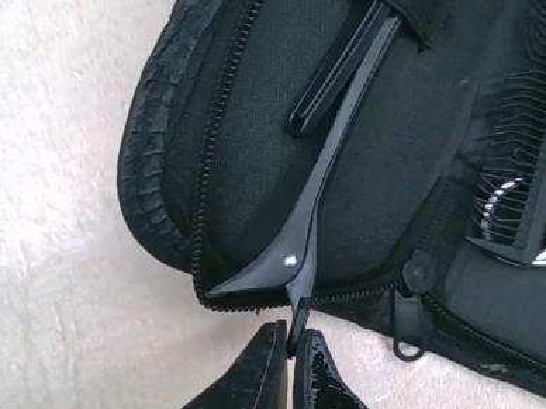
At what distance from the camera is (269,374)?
10.7 centimetres

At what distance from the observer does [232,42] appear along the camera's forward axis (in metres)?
0.143

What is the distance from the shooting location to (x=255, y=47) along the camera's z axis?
0.144 meters

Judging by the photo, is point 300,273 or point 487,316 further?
point 487,316

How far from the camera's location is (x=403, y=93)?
0.156 m

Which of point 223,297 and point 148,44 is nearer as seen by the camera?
point 223,297

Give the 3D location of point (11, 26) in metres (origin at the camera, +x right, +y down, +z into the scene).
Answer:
(-0.070, -0.048, 0.173)

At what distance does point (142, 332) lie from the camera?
0.578ft

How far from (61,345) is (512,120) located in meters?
0.141

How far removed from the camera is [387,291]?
0.159 metres

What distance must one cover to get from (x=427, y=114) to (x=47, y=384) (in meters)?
0.130

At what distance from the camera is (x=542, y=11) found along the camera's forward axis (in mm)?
164

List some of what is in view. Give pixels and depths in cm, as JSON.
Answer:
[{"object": "black comb", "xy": [535, 82], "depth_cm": 16.1}, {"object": "thin black hair clip", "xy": [338, 138], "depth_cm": 14.5}]

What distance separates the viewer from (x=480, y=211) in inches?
6.30

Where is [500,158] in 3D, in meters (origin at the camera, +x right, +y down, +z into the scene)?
(0.061, -0.012, 0.159)

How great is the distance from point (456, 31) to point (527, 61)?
22mm

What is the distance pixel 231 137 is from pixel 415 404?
0.102 m
